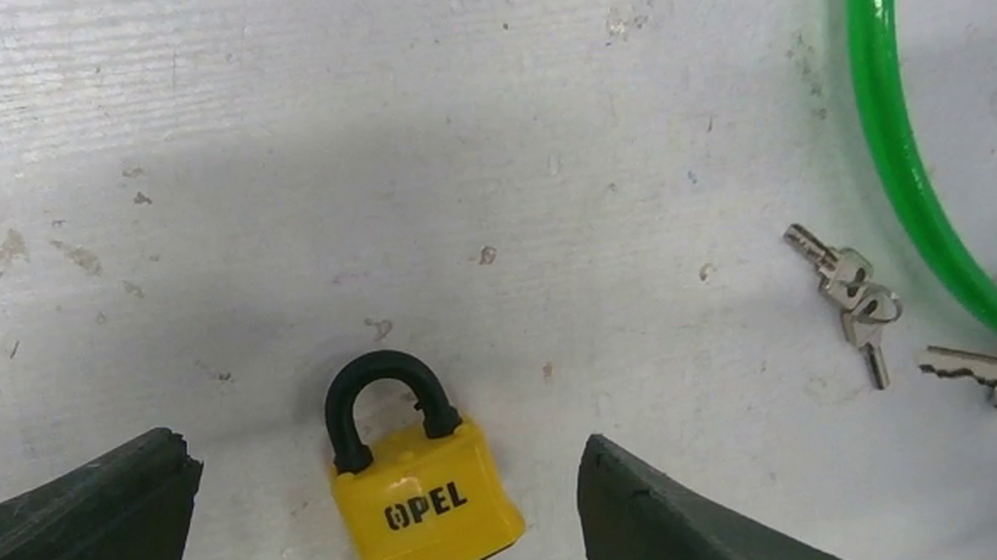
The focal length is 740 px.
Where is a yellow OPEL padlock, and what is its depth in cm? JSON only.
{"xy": [425, 506], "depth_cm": 19.8}
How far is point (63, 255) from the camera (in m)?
0.178
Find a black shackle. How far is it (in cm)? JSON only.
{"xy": [379, 365], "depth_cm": 20.1}
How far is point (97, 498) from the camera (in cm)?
10.5
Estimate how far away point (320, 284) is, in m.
0.199
